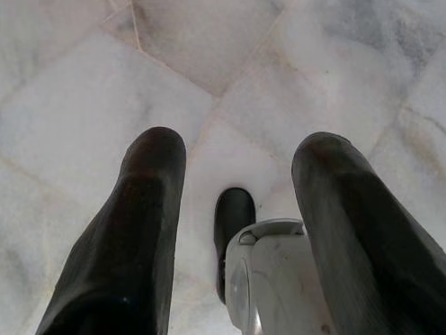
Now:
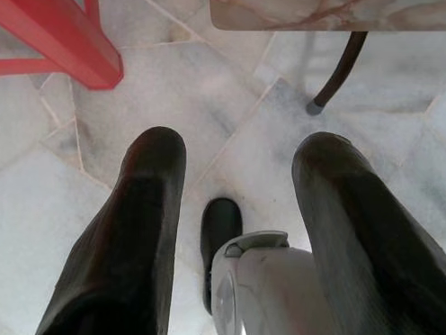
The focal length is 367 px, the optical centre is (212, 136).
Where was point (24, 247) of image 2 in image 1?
[87, 124]
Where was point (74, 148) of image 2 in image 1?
[131, 29]
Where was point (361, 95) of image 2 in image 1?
out of view
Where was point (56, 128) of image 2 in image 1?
[113, 11]
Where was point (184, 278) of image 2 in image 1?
[244, 148]
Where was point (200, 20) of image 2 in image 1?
out of view
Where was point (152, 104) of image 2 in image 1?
out of view
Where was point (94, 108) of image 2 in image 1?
out of view
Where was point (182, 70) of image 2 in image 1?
out of view
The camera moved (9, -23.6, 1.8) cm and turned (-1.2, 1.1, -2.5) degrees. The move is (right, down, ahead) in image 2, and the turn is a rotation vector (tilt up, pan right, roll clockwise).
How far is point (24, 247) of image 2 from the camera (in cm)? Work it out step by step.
In image 1: (87, 124)
Lens distortion: small
Without the rotation = (87, 124) rotated by (1.2, -1.1, 2.5) degrees = (80, 111)
Parallax in y = 111 - 247 = -136 px
Pixels from centre = 111 - 136 = -25 px
Depth = (focal length * move down - pixels from centre * move ahead) / parallax = (367 * (-23.6) - (-25) * 1.8) / (-136) = (-8661.2 - (-45)) / (-136) = -8616.2 / (-136) = 63.4 cm
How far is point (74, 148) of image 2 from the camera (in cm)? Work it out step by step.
In image 1: (131, 29)
Lens distortion: small
Without the rotation = (131, 29) rotated by (1.2, -1.1, 2.5) degrees = (128, 16)
Parallax in y = 16 - 148 = -132 px
Pixels from centre = 16 - 136 = -120 px
Depth = (focal length * move down - pixels from centre * move ahead) / parallax = (367 * (-23.6) - (-120) * 1.8) / (-132) = (-8661.2 - (-216)) / (-132) = -8445.2 / (-132) = 64.0 cm
